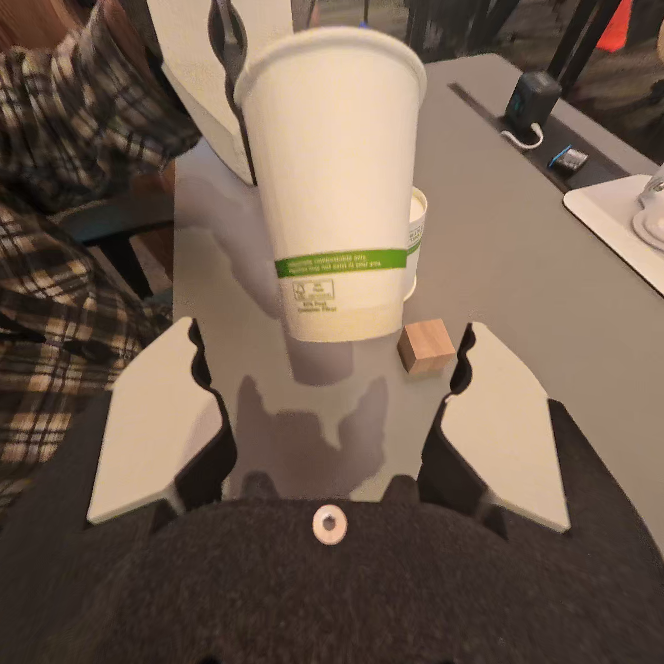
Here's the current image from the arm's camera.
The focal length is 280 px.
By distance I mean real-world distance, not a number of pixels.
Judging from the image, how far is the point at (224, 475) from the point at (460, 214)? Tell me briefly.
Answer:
About 44.9 cm, straight-line.
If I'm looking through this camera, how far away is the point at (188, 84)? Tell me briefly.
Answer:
The point at (188, 84) sits about 12.0 cm away.
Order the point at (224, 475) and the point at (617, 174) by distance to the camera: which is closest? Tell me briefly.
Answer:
Should be the point at (224, 475).
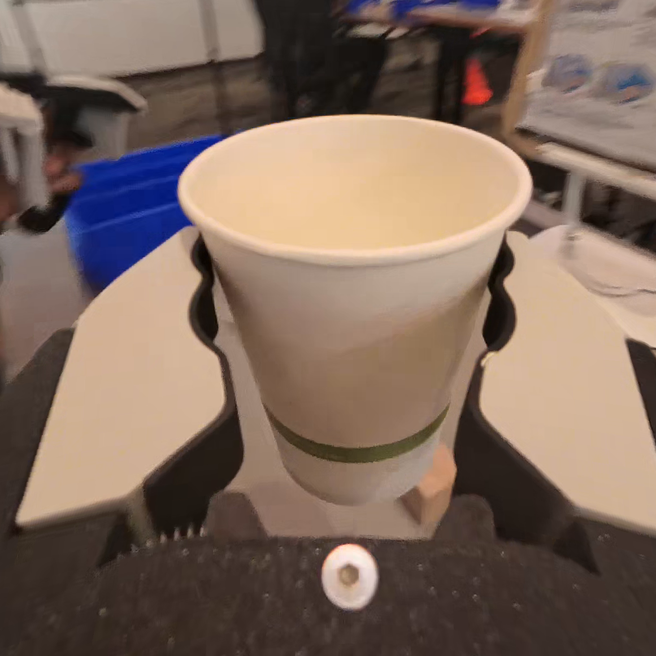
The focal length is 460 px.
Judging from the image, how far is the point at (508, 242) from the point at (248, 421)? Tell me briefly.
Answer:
About 36.8 cm, straight-line.
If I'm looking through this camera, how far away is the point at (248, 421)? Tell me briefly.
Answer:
The point at (248, 421) sits about 44.5 cm away.
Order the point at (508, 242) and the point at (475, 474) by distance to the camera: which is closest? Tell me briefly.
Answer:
Should be the point at (475, 474).
